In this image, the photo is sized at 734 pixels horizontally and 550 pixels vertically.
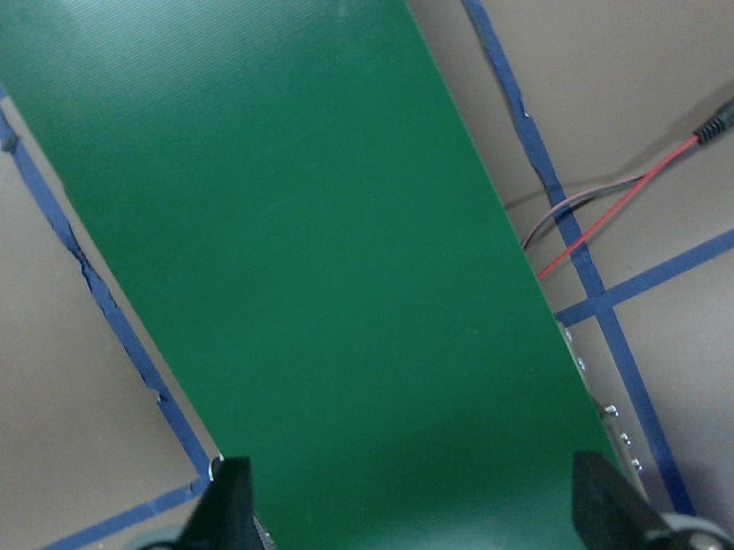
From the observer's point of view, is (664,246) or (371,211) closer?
(371,211)

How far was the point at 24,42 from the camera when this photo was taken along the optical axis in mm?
196

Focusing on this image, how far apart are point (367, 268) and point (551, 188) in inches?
4.78

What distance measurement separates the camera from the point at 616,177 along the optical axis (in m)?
0.274

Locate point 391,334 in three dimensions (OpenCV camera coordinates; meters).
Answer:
(0.009, 0.024, 0.216)

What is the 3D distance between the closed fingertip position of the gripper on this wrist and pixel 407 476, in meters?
0.073

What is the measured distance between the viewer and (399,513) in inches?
9.07

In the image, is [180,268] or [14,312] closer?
[180,268]

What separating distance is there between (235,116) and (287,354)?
0.095 m

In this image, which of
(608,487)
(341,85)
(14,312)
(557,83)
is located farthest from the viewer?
(14,312)

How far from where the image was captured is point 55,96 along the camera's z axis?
7.82 inches

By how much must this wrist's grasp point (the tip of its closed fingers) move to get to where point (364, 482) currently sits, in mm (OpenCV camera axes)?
(-14, 31, 67)

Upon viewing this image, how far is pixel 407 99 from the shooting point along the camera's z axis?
0.199 metres

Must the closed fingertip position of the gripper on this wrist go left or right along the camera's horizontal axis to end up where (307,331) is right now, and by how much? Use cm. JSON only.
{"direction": "left", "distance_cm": 3.7}

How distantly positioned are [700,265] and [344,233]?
0.199 meters

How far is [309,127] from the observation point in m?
0.202

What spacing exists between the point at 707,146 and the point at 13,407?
0.402 meters

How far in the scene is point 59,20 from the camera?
0.195m

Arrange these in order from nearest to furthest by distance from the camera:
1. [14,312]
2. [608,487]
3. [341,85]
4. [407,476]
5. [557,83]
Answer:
[608,487] → [341,85] → [407,476] → [557,83] → [14,312]

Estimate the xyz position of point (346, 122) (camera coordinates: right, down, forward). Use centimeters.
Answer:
(-0.8, -5.8, 20.2)

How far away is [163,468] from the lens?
0.308 meters

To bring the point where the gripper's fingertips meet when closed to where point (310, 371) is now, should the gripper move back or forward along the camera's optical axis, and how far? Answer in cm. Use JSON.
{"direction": "forward", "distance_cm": 5.8}

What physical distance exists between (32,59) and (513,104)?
210 mm

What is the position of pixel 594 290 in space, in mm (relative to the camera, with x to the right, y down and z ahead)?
(120, 8, 285)

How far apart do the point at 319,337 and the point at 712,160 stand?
0.722 ft

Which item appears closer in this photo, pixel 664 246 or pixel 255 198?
pixel 255 198

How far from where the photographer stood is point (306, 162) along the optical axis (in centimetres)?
20.4
